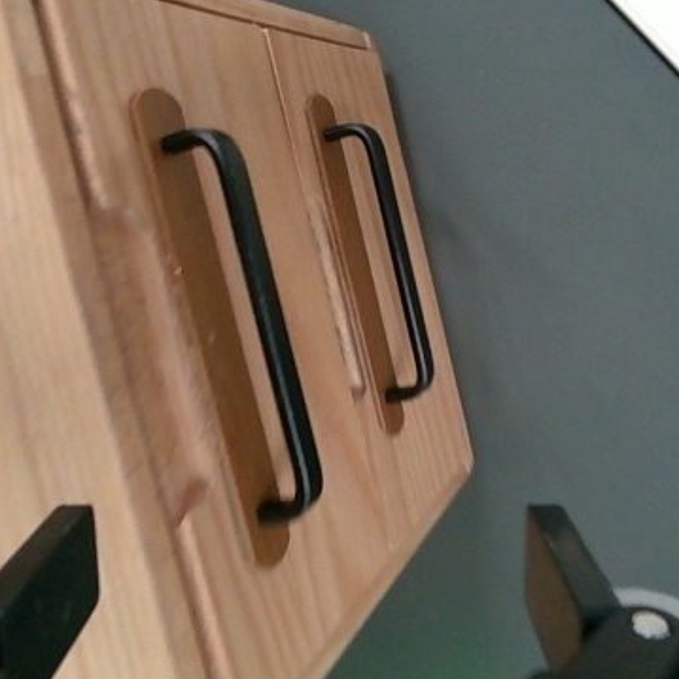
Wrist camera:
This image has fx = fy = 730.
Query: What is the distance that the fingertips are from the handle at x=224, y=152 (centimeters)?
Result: Approximately 17.4 cm.
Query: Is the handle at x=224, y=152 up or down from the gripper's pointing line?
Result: Up.
